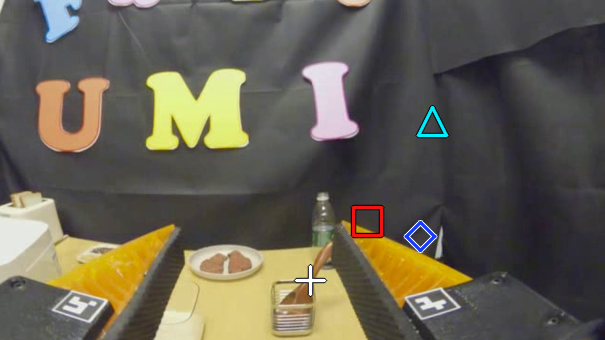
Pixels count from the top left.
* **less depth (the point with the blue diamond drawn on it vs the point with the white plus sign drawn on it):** point with the white plus sign drawn on it
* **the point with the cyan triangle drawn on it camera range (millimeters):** 1072
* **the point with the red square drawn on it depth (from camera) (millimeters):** 1111
